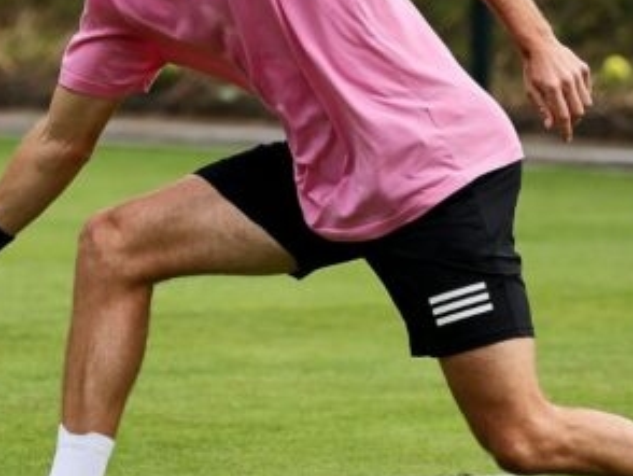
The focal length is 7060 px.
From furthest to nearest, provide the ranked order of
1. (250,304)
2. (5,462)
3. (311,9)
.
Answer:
(250,304), (5,462), (311,9)

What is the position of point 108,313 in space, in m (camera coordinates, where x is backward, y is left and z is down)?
(-14.29, 0.42, 0.15)

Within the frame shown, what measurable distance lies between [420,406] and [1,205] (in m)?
4.84

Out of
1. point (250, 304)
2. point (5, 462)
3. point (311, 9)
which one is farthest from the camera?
point (250, 304)

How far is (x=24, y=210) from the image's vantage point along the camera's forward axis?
1498cm

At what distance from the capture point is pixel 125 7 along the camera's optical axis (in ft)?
47.0

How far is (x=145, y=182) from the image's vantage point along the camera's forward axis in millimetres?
32248

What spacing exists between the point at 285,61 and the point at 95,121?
34.5 inches

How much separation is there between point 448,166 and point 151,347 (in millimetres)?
7892

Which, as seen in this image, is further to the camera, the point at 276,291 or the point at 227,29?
the point at 276,291

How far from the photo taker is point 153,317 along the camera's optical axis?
75.8 ft

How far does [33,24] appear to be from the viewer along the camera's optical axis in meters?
43.5

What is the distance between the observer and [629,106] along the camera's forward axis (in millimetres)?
36498

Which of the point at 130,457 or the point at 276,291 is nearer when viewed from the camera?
the point at 130,457

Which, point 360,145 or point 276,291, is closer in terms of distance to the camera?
point 360,145

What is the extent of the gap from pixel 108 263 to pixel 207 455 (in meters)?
3.60

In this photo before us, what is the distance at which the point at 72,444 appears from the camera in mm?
14277

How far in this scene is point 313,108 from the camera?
1405 cm

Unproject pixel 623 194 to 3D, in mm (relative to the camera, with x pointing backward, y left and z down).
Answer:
(-31439, -1366, -192)

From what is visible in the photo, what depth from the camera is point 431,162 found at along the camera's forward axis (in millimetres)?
13937

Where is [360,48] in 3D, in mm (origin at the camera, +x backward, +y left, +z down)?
(-13896, -87, -373)

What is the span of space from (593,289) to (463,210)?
10.9 metres

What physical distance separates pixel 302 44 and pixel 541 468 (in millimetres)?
969
